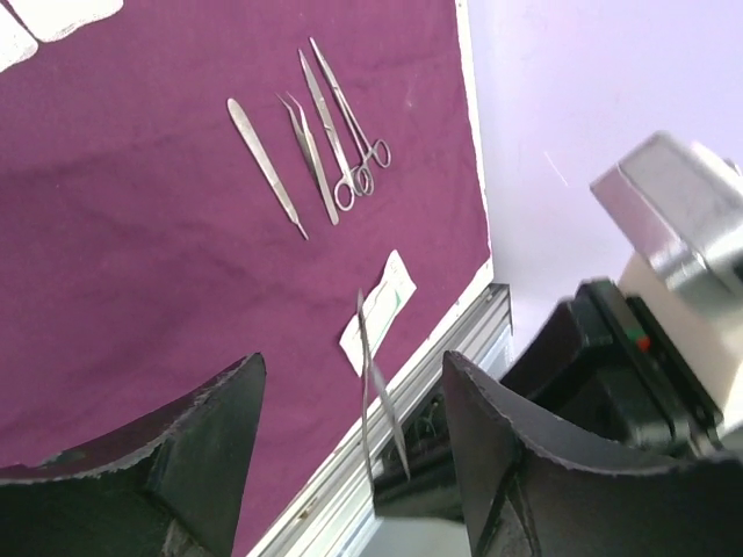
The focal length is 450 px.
Q1. Say how far the tool tip is from the scissors near column 369, row 368. In millimeters, please. Reply in plain English.
A1. It's 317mm.

